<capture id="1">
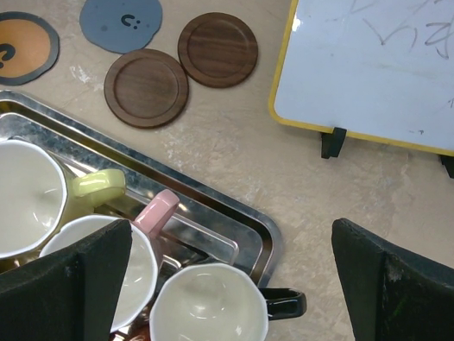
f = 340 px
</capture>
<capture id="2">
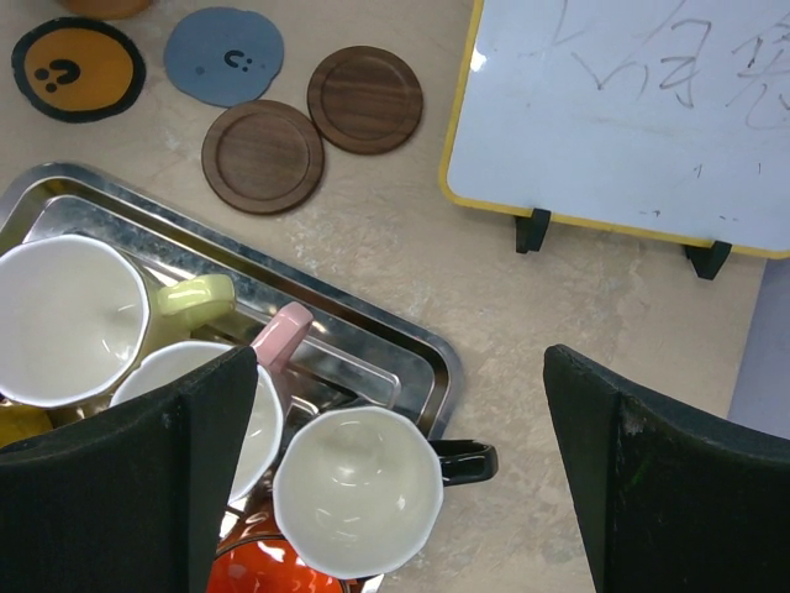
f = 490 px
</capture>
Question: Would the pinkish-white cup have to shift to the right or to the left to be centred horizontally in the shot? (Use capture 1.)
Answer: right

